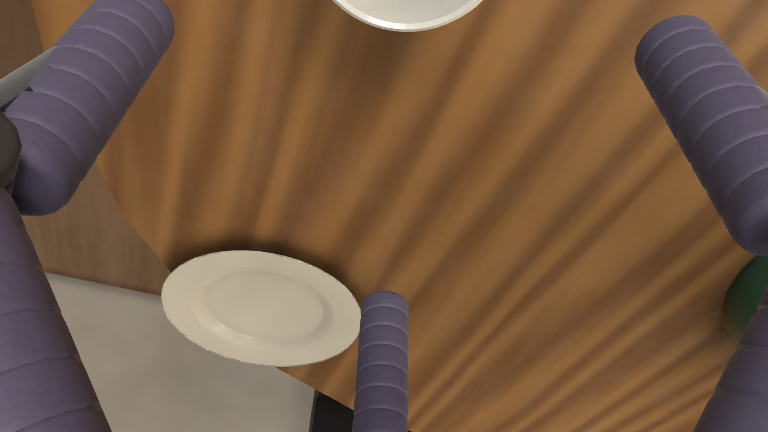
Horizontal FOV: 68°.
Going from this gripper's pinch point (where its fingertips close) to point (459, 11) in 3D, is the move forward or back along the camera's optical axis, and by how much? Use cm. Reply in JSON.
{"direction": "forward", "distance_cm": 12.8}

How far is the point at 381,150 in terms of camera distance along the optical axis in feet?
1.423

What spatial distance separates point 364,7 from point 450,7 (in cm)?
4.0

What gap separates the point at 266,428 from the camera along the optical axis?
68.60 inches

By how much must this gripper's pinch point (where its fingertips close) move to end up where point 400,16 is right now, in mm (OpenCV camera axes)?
(5, -78, 139)

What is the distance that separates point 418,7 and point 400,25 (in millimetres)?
17

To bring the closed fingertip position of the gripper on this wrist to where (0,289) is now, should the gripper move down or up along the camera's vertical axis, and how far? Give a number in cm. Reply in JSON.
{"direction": "down", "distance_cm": 2.3}

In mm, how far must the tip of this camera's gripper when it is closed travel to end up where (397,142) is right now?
301

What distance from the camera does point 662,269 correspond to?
0.521 metres

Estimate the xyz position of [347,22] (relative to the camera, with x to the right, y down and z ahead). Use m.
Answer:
(-0.023, -0.122, 0.360)

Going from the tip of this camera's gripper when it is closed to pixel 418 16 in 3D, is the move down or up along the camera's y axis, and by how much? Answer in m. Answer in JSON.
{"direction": "up", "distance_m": 0.078}

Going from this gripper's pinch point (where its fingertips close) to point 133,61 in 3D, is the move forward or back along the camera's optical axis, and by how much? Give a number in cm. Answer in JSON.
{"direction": "back", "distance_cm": 3.7}

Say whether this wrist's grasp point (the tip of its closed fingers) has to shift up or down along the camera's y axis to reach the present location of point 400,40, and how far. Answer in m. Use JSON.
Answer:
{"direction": "up", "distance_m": 0.098}

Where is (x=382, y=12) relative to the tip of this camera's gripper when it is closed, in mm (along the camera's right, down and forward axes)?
(-4, -80, 139)

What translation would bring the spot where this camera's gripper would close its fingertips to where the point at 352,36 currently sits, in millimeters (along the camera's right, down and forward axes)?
(-23, -100, 238)

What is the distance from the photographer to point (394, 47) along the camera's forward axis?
0.371m

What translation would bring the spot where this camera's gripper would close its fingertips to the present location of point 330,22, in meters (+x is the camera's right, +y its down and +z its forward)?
(-0.037, -0.107, 0.232)

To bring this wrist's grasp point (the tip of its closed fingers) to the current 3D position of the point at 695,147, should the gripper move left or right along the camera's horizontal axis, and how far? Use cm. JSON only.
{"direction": "right", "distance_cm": 4.4}

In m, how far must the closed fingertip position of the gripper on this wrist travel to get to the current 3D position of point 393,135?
0.297

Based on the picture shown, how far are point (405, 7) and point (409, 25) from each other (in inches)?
0.64
